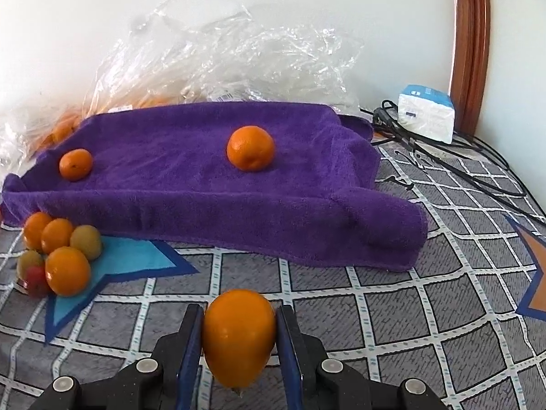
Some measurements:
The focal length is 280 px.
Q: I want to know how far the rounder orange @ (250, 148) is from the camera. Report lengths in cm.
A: Roughly 23.1 centimeters.
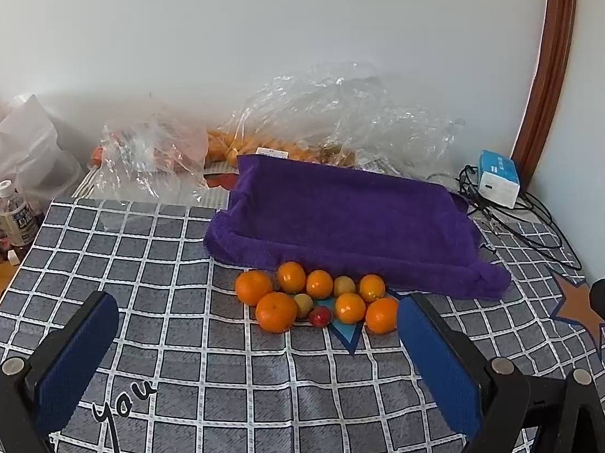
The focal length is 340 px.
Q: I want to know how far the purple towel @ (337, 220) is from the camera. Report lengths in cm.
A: Roughly 47.6 centimeters.
